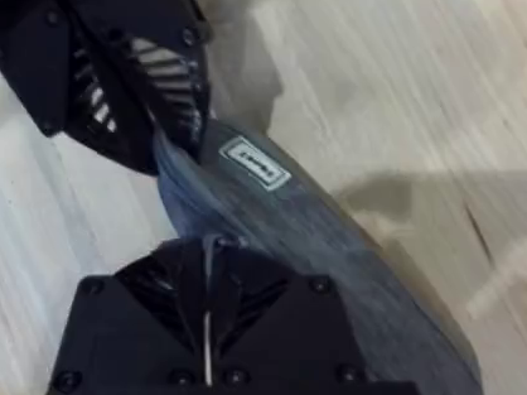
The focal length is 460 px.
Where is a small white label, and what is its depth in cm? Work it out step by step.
Position in the image: (238, 152)
Edge pixels: (229, 143), (283, 185)
Span in pixels = sqrt((283 - 229)**2 + (185 - 143)**2) = 68 px
Real span ~ 3.7 cm
Depth = focal length * real span / span in pixels = 460 * 3.7 / 68 = 25.0 cm
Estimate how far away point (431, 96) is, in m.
0.251
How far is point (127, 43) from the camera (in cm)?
19.4
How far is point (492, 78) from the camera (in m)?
0.240
